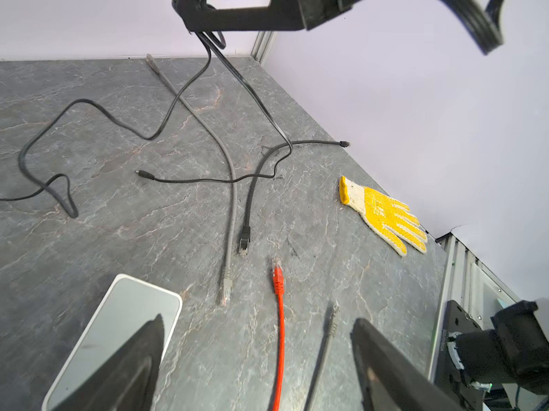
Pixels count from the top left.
If a sideways scanning beam hits the red Ethernet plug near (278, 279) after the white switch near (126, 316), is it travelling toward the left or right?
Answer: Right.
Quick one: tapping the white switch near (126, 316) to move it farther from the red Ethernet plug near (278, 279). right or left side, as seen in the image?
Answer: Right.
Suppose you list the objects from nearest to farthest relative to the camera. Is the black Ethernet plug near (244, 242) listed later than the white switch near (126, 316)?
Answer: Yes.
